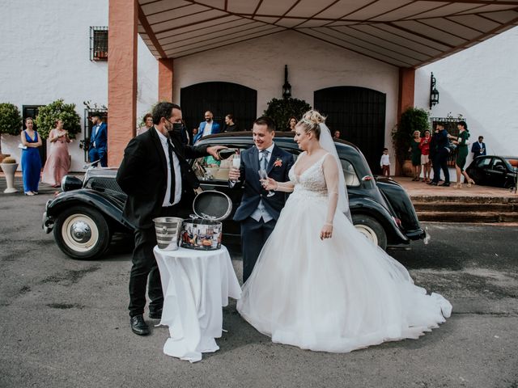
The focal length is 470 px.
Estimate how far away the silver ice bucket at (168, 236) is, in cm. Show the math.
Endpoints: (168, 216), (168, 250)
Real size ≈ 27.9 cm
Size in the image = 250 - 216 = 34 px
Depth = focal length × real size / size in the image = 470 × 27.9 / 34 = 385.7 cm
